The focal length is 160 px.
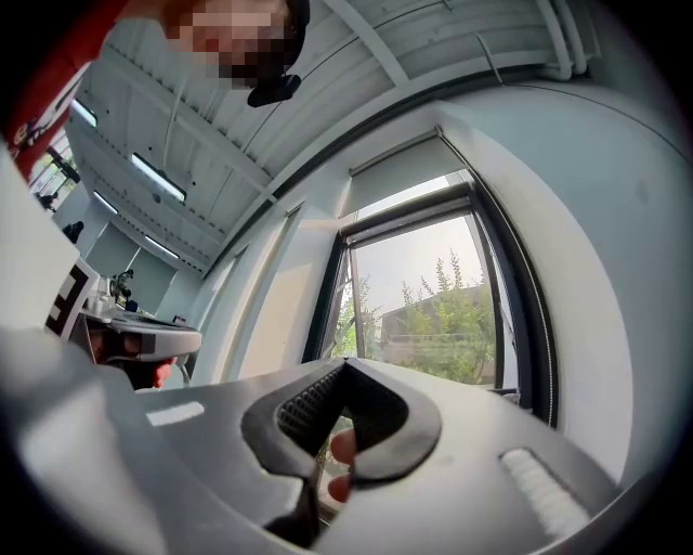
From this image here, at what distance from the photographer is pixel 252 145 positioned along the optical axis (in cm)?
132.0

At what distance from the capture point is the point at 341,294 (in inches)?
33.52

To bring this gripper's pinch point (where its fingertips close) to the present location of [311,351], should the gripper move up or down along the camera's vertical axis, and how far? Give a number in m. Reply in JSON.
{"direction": "down", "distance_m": 0.242}

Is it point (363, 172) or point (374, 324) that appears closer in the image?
point (374, 324)

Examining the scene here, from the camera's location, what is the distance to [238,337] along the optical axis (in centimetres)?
106.9

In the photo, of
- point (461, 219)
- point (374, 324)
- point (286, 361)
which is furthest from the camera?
point (374, 324)

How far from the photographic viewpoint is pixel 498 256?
0.378m

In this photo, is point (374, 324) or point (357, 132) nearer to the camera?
point (374, 324)

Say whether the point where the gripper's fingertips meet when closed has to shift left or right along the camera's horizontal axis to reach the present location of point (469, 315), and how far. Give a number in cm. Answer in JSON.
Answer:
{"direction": "right", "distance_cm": 52.8}

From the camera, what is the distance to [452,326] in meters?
0.622

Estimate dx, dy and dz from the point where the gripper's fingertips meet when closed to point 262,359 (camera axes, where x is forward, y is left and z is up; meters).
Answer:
(0.358, 0.261, -0.208)

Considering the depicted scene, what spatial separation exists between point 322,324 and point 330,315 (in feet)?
0.239

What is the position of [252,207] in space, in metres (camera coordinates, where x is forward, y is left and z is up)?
(1.857, 1.197, 0.910)

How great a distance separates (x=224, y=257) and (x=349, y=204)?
3.225 meters

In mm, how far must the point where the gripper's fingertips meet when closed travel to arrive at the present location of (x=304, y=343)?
572

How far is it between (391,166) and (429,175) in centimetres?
37.8

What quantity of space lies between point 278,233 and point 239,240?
1386mm

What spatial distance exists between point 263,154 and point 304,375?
2.095 meters

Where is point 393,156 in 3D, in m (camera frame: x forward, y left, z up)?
(0.984, -0.337, 0.861)

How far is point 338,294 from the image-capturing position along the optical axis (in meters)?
0.826

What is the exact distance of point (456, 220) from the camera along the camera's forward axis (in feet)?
2.136

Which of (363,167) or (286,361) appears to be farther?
(363,167)

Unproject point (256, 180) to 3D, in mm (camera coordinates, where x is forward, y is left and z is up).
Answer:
(1524, 989, 1078)

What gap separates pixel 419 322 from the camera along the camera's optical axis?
2.324ft

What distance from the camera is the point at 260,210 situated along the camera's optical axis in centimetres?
196.2

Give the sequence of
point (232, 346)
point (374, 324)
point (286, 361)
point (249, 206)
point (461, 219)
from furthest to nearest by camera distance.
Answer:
point (249, 206)
point (232, 346)
point (374, 324)
point (461, 219)
point (286, 361)

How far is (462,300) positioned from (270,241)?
1623 millimetres
